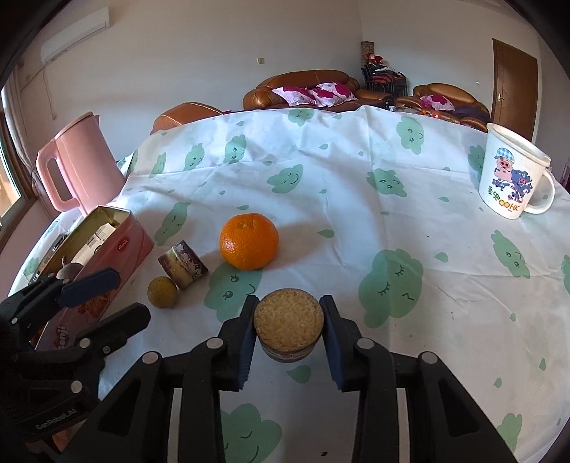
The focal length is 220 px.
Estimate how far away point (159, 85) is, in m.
1.530
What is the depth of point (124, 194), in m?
0.319
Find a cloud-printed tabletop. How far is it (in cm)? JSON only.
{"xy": [356, 199], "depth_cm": 20.6}
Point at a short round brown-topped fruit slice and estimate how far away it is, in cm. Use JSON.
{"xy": [288, 318], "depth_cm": 9.8}
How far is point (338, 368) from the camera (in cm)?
6.8
